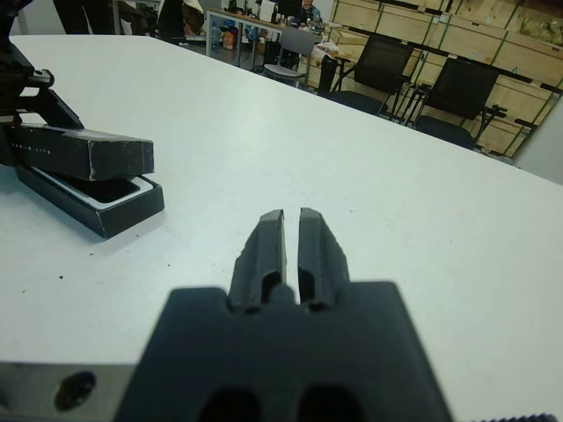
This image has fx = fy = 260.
Which is the more distant of the point at column 362, row 178 and the point at column 502, row 60? Reply in plain English.
=> From the camera's viewpoint, the farther of the point at column 362, row 178 and the point at column 502, row 60 is the point at column 502, row 60.
Distance from camera: which is greater, the point at column 504, row 351 or the point at column 381, row 141? Reply in plain English.
=> Of the point at column 504, row 351 and the point at column 381, row 141, the one sitting further away is the point at column 381, row 141.
Quick check: how far is the point at column 381, row 141 from the point at column 362, row 178? Reply in plain English.
=> The distance separating the point at column 381, row 141 and the point at column 362, row 178 is roughly 6.5 inches.
Taking depth into account, what's the distance between the point at column 128, row 26 and the point at column 504, row 351? Reply in plain English.
=> The distance of the point at column 128, row 26 from the point at column 504, row 351 is about 149.5 inches.
What is the depth value of the point at column 286, row 66? Reply in plain English.
=> The point at column 286, row 66 has a depth from the camera of 113.1 inches.
